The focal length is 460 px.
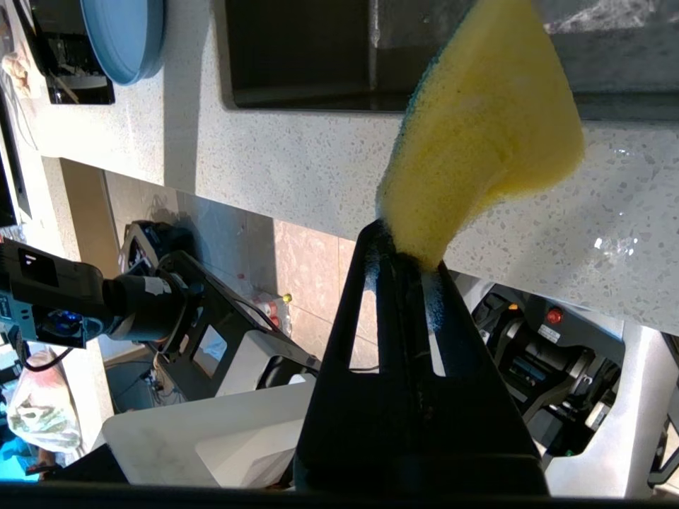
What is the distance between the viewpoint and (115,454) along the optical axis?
28.3 cm

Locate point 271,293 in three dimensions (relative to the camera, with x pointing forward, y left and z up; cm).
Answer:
(208.8, 31.2, -17.8)

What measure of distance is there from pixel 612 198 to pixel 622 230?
0.017 m

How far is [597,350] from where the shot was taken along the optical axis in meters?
0.870

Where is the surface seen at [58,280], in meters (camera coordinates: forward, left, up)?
(0.495, 0.302, -0.028)

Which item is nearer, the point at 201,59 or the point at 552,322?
the point at 201,59

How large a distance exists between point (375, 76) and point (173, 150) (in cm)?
26.6

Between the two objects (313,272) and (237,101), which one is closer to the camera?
(237,101)

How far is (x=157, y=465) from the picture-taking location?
0.946 ft

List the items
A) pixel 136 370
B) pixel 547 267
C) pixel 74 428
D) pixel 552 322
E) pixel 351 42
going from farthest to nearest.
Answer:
pixel 136 370
pixel 74 428
pixel 552 322
pixel 351 42
pixel 547 267

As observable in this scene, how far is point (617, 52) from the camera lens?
38.1 centimetres

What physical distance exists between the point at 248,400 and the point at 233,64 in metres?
0.327

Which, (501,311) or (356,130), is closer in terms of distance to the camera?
(356,130)

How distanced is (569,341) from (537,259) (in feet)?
2.462

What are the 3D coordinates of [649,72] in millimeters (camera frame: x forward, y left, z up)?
(368, -257, 151)

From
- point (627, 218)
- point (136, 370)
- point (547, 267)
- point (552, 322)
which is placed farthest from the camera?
point (136, 370)

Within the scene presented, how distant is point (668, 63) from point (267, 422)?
1.452ft

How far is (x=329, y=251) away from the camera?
5.704 ft

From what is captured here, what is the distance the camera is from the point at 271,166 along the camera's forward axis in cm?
42.8

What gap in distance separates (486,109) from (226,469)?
0.342 meters

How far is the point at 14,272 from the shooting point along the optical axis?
45.3cm

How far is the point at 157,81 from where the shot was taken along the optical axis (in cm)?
55.6

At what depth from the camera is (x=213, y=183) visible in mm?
513
